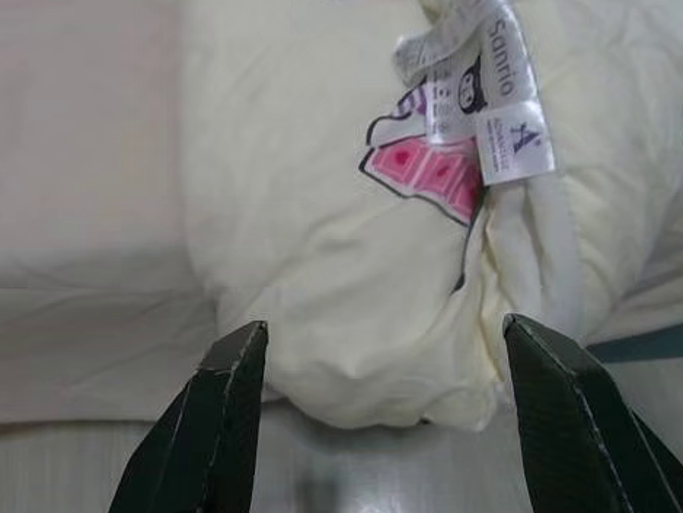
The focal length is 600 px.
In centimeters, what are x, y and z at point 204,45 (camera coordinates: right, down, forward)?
(-9.1, -14.1, 39.3)

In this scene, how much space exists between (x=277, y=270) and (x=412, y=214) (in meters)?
0.084

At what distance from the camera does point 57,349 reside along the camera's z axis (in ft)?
1.573

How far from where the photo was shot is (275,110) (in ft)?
1.194

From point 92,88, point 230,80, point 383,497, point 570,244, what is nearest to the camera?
point 570,244

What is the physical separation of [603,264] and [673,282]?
225 mm

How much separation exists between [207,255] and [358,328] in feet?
0.339

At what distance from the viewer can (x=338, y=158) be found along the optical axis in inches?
13.75

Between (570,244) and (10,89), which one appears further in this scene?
(10,89)

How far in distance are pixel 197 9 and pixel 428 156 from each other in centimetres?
19.9

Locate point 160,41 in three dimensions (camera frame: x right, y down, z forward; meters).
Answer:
(-0.144, -0.171, 0.466)

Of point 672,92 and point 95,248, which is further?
point 95,248

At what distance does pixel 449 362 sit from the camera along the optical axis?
33.5cm

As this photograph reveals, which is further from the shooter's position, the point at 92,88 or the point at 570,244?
the point at 92,88

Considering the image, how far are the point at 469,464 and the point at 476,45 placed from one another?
0.527 meters

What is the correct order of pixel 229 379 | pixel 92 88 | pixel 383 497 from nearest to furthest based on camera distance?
pixel 229 379
pixel 92 88
pixel 383 497

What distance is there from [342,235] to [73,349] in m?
0.279

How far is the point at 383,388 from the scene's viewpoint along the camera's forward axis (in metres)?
0.346

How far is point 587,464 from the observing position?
7.8cm

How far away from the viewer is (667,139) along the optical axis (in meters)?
0.316

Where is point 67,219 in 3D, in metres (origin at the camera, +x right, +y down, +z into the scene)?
(-0.189, -0.026, 0.400)

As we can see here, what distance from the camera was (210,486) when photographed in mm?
71

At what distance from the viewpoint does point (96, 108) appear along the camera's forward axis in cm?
44.2
